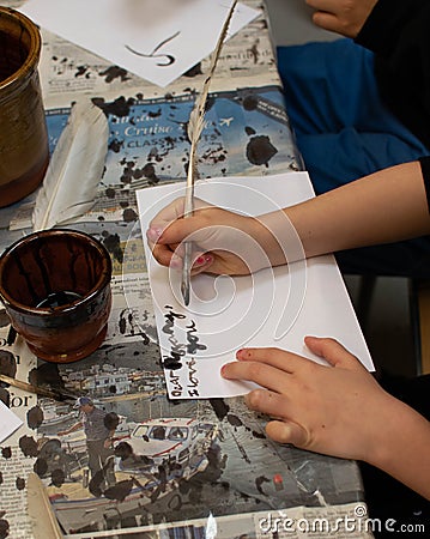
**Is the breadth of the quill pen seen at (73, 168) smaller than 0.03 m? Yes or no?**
No

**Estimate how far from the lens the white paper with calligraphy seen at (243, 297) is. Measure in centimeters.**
Around 97.8 cm

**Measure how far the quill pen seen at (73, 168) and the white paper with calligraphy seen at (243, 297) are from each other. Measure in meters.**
Around 0.211 m

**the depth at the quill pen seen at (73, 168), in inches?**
Around 41.9 in

